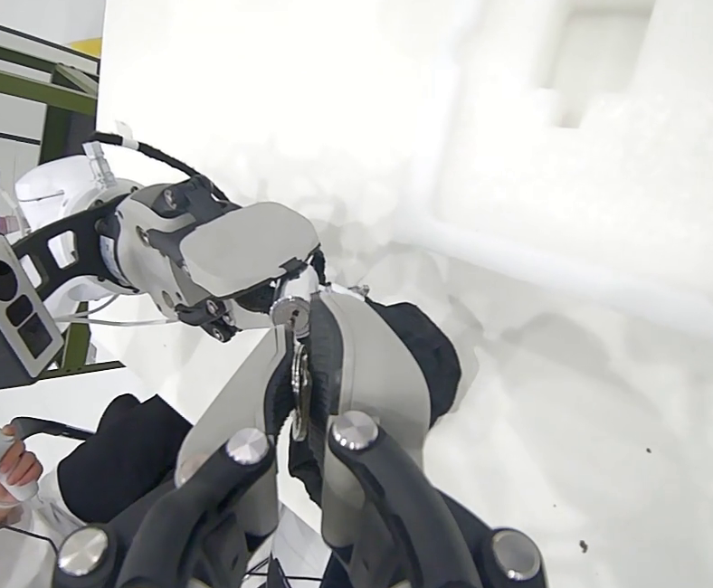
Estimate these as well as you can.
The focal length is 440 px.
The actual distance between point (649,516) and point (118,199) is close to 35.3 cm.
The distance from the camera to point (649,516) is 22.4 cm.
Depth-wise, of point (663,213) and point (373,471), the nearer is point (373,471).
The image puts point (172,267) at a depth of 21.4 cm.
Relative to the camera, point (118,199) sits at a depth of 26.0 cm.
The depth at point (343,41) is 31.5 cm.
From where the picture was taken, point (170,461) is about 67.1 cm away.
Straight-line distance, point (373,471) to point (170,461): 71.7 cm.
